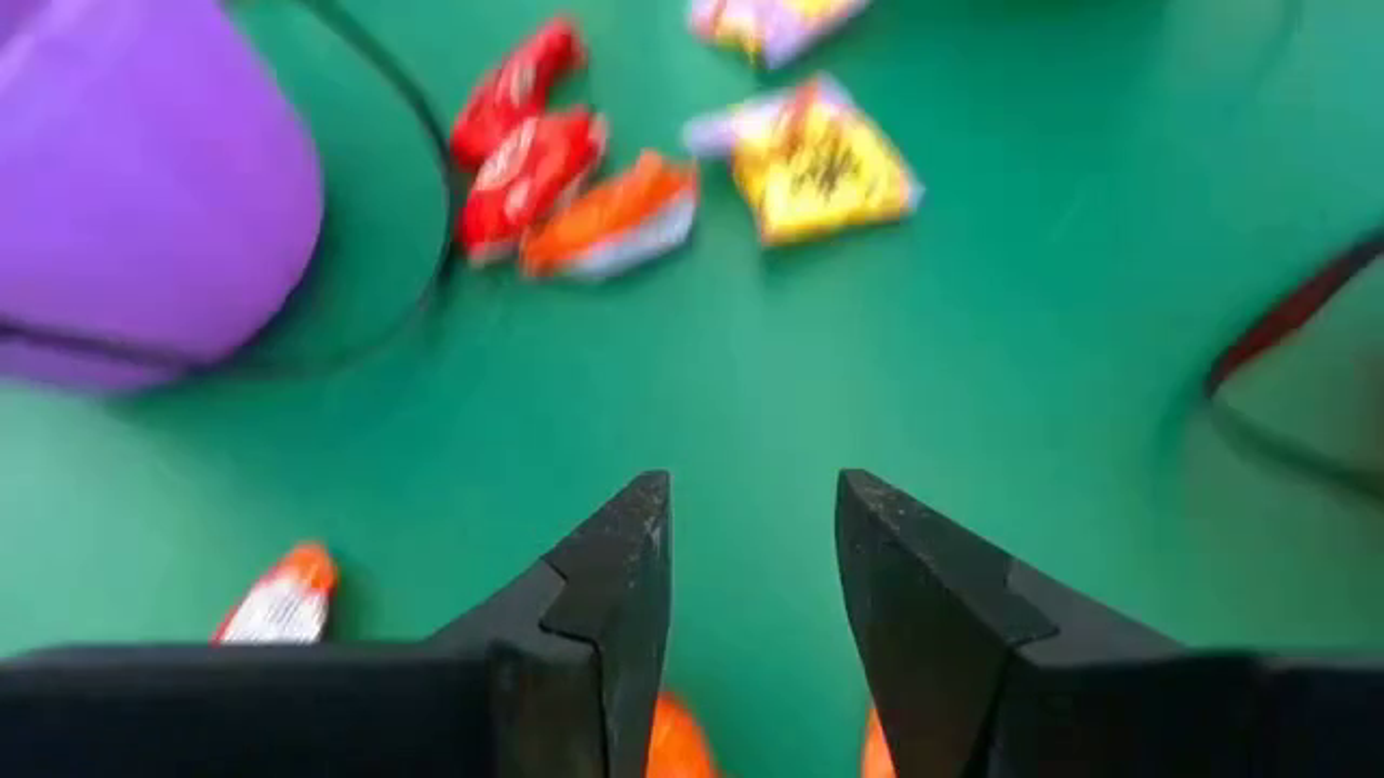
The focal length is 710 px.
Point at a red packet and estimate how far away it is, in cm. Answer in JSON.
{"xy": [282, 612], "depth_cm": 22.5}
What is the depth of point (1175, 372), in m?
0.24
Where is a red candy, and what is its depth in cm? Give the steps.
Location: (541, 165)
Endpoints: (459, 237), (598, 116)
Size in pixels = √((598 − 459)² + (237 − 116)²) = 184 px
Physical size ≈ 7.6 cm
Depth = focal length × physical size ÷ size in pixels = 710 × 7.6 ÷ 184 = 29.3 cm
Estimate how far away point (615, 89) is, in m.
0.32
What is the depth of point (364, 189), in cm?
31.4
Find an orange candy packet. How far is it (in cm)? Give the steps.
Location: (628, 223)
Endpoints: (548, 275), (695, 176)
Size in pixels = √((695 − 548)² + (275 − 176)²) = 177 px
Physical size ≈ 7.1 cm
Depth = focal length × physical size ÷ size in pixels = 710 × 7.1 ÷ 177 = 28.5 cm
